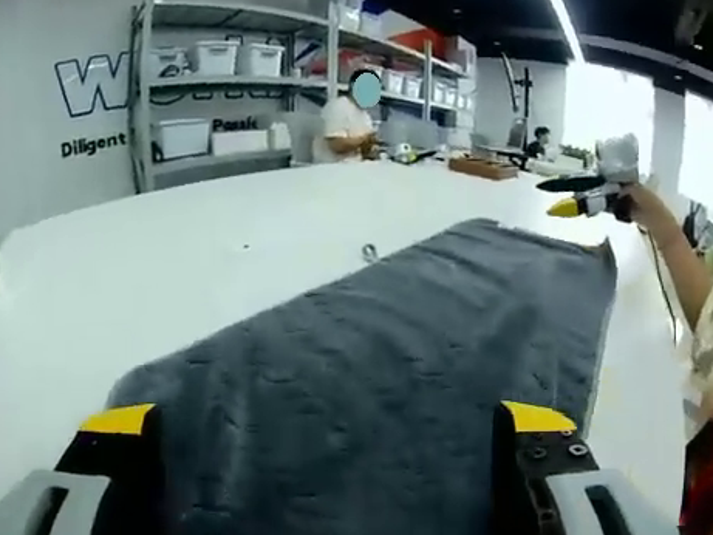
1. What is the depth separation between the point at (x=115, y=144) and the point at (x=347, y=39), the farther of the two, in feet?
about 2.7 ft
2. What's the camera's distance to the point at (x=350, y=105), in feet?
about 6.2 ft
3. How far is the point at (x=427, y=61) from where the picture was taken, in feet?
about 10.7 ft
